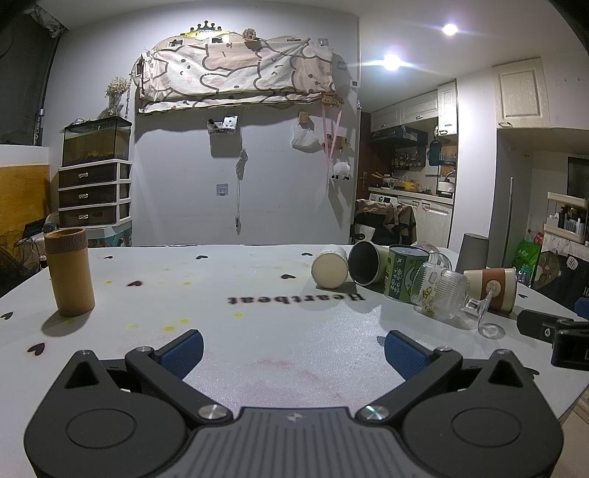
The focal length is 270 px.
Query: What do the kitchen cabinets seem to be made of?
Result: White-painted wood
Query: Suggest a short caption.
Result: Gripper facing a table of assorted cups
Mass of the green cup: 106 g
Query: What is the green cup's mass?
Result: The green cup has a mass of 106 g.
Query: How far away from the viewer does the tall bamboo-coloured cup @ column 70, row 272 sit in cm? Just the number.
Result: 28.5
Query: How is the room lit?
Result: Bright ceiling lights shine at the upper right, while the rest of the room looks somewhat dim.
